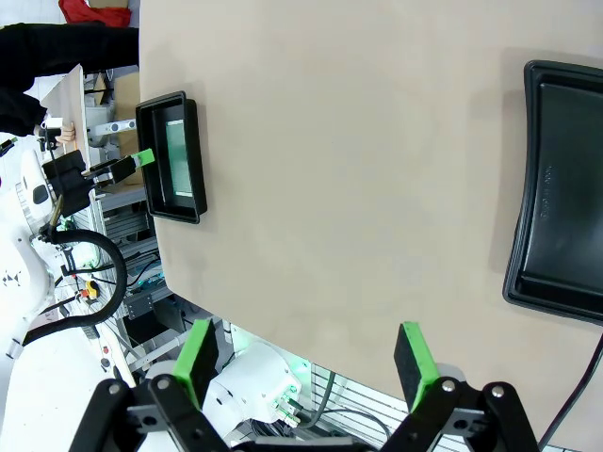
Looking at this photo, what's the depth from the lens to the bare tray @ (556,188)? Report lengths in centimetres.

The camera is 21.3 centimetres from the bare tray @ (556,188).

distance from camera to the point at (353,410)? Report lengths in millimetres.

Estimated at 622 millimetres.

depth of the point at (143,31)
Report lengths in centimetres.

47.4 centimetres from the camera.

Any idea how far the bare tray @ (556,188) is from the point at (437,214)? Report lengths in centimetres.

Roughly 11.1 centimetres in a straight line.

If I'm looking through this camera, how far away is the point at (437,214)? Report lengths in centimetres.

Estimated at 28.7 centimetres.

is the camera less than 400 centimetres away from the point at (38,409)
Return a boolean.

true

